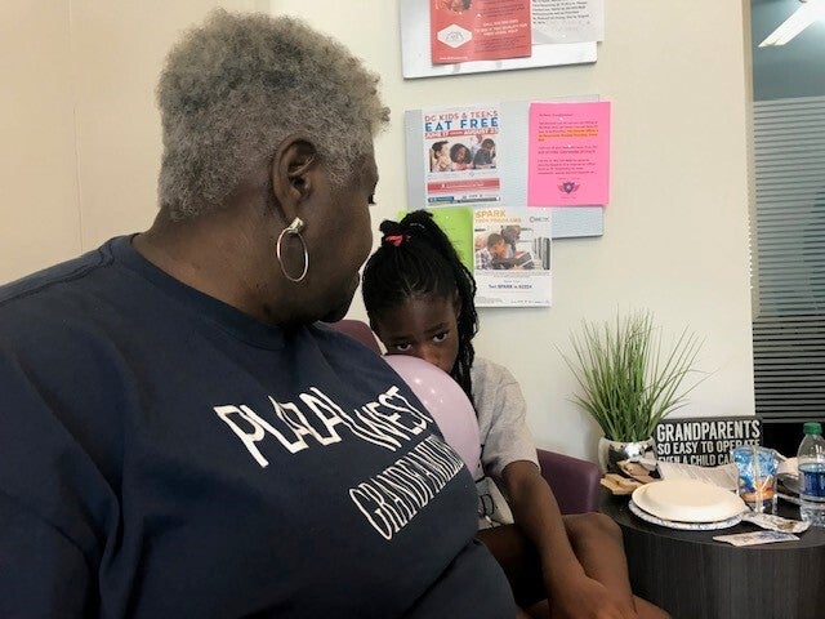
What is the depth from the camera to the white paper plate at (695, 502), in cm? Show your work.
Edge pixels: (631, 496), (746, 507)
Physical span parallel to the image plane ≈ 25.8 cm
Apparent span = √((746 − 631)² + (507 − 496)²) = 116 px
Focal length ≈ 680 px
Distance from the camera = focal length × physical span / apparent span = 680 × 25.8 / 116 = 151.2 cm
